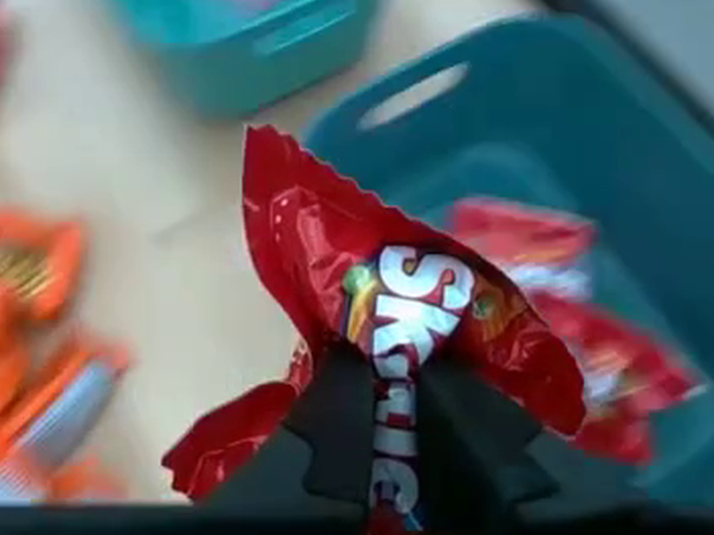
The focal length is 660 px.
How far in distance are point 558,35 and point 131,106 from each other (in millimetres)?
220

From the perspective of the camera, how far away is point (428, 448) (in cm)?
8.3

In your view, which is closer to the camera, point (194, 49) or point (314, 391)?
point (314, 391)

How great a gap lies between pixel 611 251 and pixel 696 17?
141.4 cm

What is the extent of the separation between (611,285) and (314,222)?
0.810ft

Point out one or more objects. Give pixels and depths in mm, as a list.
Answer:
- packet (413, 338): 96 mm

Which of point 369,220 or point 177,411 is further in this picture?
point 177,411

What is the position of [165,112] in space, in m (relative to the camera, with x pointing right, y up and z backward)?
(-0.104, 0.084, -0.349)

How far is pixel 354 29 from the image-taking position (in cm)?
32.2

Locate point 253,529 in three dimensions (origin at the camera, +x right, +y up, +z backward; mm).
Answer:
(-6, -14, -35)

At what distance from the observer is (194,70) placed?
28.9 cm

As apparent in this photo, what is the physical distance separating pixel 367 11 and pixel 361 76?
51mm

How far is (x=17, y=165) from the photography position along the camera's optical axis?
1.095 ft

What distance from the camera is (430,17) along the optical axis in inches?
14.90

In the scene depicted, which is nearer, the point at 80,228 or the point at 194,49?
the point at 194,49

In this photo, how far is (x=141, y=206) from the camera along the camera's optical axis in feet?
1.074

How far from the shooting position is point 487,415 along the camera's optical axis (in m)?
0.079

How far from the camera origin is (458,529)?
0.236 ft
